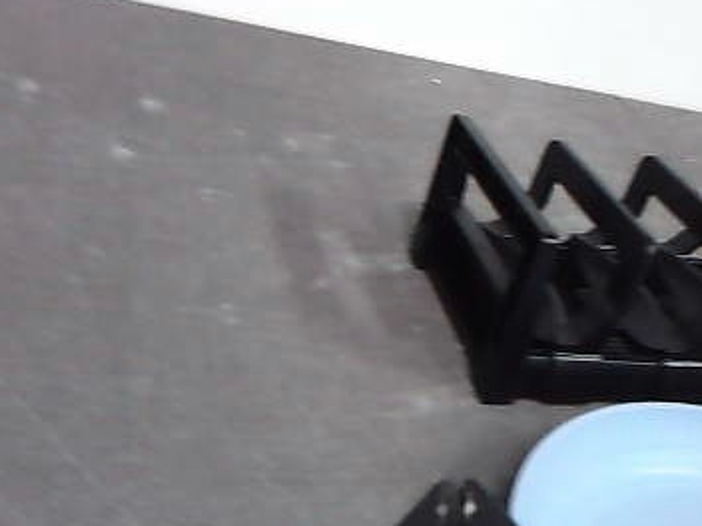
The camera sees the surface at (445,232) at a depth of 16.9in.
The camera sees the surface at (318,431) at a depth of 12.7in.
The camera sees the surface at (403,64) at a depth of 28.7in.
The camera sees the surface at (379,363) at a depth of 14.4in.
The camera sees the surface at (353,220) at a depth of 18.6in.
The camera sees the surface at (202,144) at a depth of 20.1in.
